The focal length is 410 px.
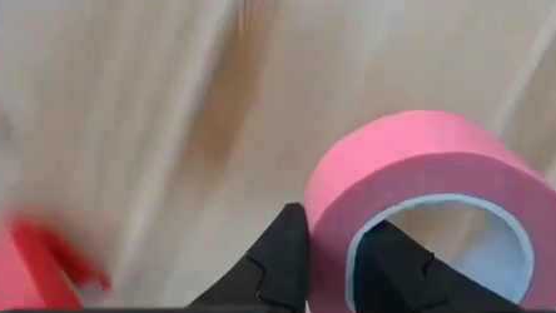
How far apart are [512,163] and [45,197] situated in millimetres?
135

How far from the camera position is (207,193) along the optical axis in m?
0.137

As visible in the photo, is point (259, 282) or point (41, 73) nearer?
point (259, 282)

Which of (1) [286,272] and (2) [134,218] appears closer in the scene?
(1) [286,272]

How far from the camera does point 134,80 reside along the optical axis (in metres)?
0.125

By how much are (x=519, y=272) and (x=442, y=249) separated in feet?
0.130

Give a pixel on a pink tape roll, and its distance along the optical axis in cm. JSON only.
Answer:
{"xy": [435, 224], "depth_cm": 13.2}

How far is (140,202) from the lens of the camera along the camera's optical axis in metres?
0.136

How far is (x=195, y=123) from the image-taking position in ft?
0.427

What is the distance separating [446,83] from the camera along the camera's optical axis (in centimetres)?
13.3

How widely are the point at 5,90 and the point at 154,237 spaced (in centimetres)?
6.4

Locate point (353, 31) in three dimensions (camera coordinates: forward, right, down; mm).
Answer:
(126, 24, -39)

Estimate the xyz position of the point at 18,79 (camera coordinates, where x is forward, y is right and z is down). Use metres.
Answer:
(0.122, -0.078, -0.023)

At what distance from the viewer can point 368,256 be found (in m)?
0.079

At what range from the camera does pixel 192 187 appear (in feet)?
0.445

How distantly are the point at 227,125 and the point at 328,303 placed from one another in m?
0.064

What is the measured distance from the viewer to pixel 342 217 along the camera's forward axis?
3.41 inches

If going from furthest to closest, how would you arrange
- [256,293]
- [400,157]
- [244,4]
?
[244,4], [400,157], [256,293]
